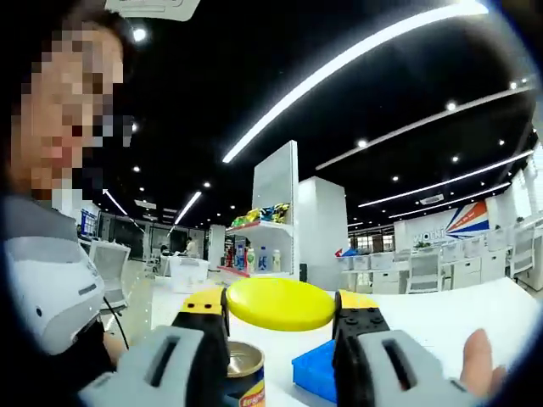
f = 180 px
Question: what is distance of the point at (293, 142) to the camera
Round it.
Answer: 5 feet

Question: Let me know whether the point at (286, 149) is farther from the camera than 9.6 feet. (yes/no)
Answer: no

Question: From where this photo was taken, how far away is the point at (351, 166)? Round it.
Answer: 12 feet

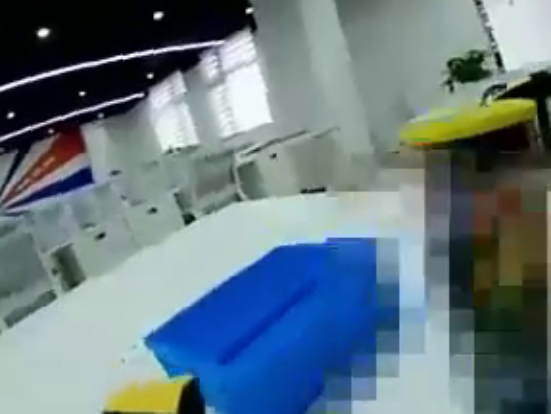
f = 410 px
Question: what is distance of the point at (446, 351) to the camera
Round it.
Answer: 1 foot

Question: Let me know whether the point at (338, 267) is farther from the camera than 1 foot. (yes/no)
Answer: yes

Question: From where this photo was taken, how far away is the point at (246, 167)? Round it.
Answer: 11 feet

